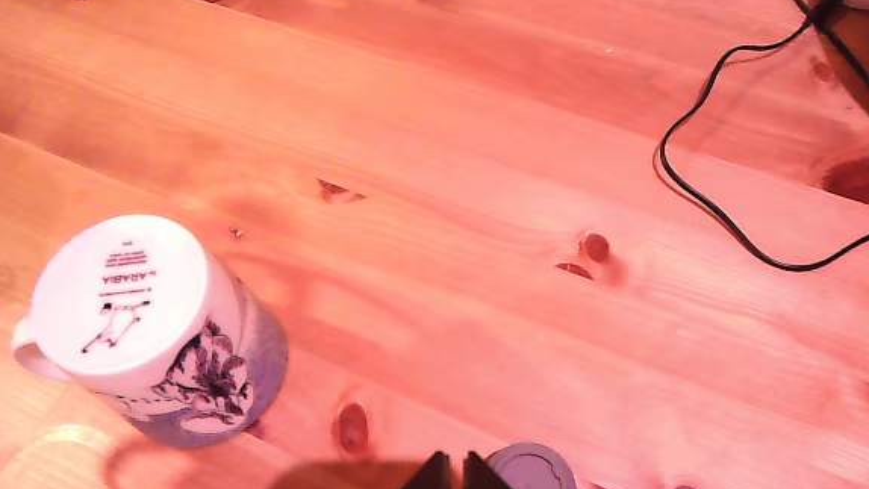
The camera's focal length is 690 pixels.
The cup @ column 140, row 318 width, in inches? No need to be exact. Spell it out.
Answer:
three inches
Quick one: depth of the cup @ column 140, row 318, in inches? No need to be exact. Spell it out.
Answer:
ten inches
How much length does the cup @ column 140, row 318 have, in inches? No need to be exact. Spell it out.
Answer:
four inches
